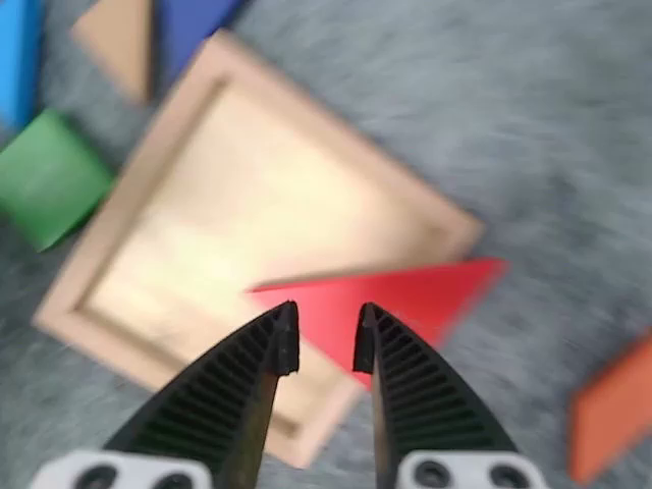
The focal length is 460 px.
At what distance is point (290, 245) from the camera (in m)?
0.179

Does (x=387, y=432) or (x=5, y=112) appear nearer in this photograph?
(x=387, y=432)

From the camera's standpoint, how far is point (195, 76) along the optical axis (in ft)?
0.535

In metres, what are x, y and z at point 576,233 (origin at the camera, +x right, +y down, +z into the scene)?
(0.096, -0.004, 0.184)

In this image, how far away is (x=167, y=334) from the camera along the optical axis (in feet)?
0.601

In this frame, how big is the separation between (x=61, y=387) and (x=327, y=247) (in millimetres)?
123

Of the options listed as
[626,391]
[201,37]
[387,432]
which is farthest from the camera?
[626,391]

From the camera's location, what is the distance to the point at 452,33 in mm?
171

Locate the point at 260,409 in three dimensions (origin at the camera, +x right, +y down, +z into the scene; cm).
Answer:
(-1.6, 3.5, 9.8)

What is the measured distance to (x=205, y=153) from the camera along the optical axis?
0.174 meters

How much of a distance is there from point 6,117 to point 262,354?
0.463 feet

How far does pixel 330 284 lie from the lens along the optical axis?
6.87 inches

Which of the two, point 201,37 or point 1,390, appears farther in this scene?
point 1,390

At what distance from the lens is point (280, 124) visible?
0.564ft

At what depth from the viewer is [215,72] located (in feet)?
0.533

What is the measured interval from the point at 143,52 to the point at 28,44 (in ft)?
0.140

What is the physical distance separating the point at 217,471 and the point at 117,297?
12.6 cm

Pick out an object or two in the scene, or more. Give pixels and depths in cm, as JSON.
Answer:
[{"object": "square wooden tray", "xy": [246, 204], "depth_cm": 17.6}, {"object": "flat red triangle", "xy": [418, 291], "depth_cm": 17.6}]
